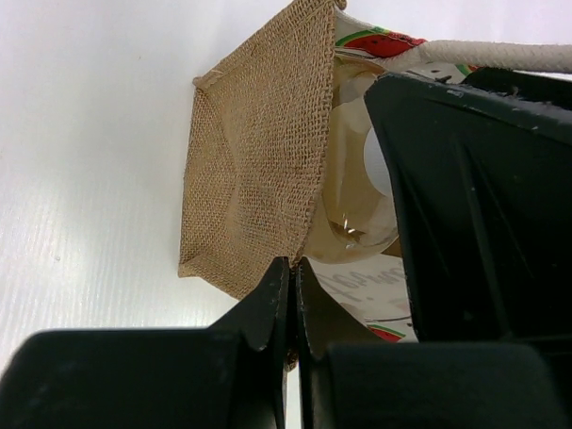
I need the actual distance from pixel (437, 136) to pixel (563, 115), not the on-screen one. I get 1.1 inches.
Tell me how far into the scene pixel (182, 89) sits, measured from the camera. Somewhere near 10.1 inches.
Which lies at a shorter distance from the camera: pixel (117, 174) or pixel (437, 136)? Pixel (437, 136) sits closer.
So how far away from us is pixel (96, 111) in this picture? The camera is 9.1 inches from pixel (96, 111).
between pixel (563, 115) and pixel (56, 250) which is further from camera Pixel (56, 250) lies farther out.
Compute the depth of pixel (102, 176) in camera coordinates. About 9.2 inches from the camera.
